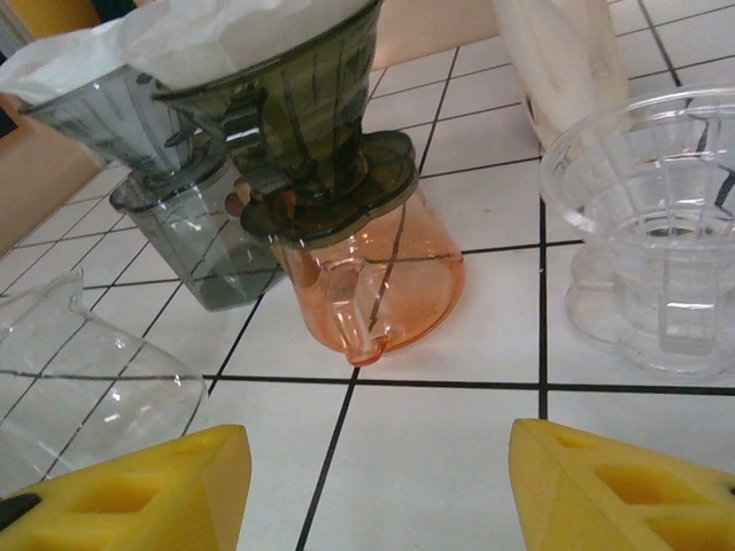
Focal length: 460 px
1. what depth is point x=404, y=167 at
21.6 cm
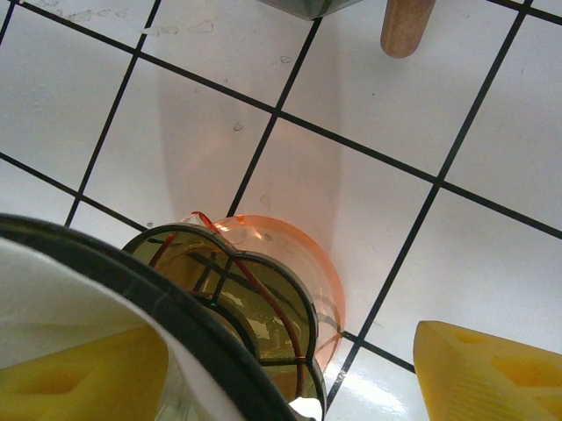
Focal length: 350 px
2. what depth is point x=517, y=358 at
6.9 cm
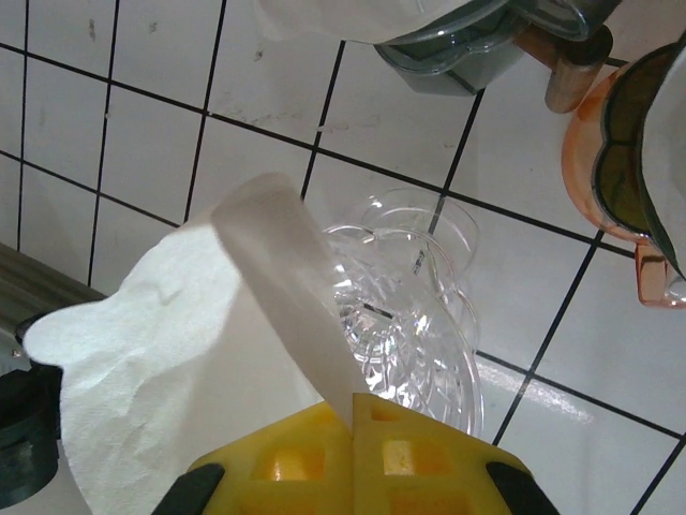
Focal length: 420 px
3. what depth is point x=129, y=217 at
38.6 cm
